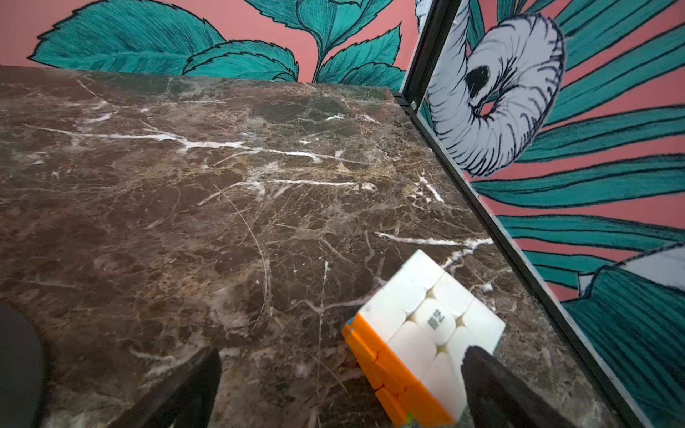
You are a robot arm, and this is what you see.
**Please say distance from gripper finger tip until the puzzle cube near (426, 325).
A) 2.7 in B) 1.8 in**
B

